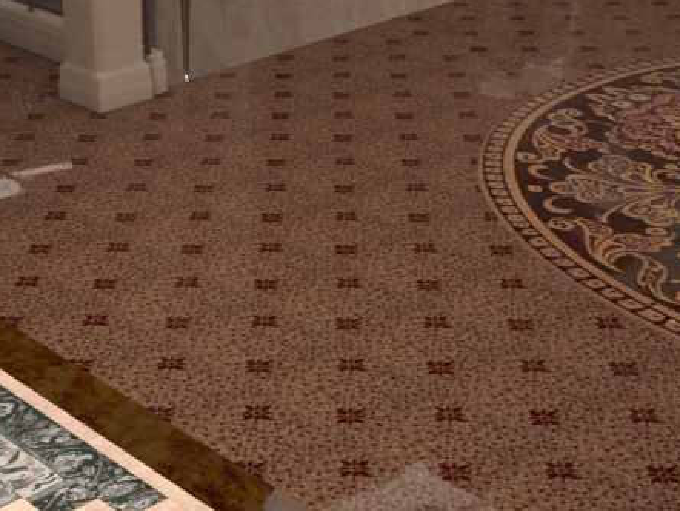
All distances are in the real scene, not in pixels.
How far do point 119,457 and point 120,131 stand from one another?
358 centimetres

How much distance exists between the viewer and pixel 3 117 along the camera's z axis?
8.56m

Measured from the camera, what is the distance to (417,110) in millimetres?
8852

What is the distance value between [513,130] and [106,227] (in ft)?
9.15

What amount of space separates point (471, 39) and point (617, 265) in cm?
373

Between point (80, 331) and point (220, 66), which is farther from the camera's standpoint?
point (220, 66)

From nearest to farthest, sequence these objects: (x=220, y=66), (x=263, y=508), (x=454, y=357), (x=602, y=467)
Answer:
(x=263, y=508)
(x=602, y=467)
(x=454, y=357)
(x=220, y=66)

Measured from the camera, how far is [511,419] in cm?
559

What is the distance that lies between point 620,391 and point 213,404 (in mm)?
1706

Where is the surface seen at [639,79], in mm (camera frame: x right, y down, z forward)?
(1998, -1179, 9518)

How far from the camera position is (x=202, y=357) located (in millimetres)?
5925

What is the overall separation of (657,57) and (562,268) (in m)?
3.58

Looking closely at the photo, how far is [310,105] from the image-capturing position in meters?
8.89

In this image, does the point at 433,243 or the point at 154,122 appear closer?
the point at 433,243

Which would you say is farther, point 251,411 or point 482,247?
point 482,247

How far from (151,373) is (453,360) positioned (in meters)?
1.32

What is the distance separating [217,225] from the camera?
7180 mm

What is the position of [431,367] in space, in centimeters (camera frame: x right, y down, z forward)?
(39, 49, 594)

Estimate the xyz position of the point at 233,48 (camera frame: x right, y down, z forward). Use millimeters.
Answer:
(-1155, -2216, 14632)

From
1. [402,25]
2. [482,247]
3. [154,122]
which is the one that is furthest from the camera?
[402,25]

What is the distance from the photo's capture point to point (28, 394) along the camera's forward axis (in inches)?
220

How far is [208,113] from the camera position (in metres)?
8.72

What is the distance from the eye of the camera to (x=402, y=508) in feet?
16.4
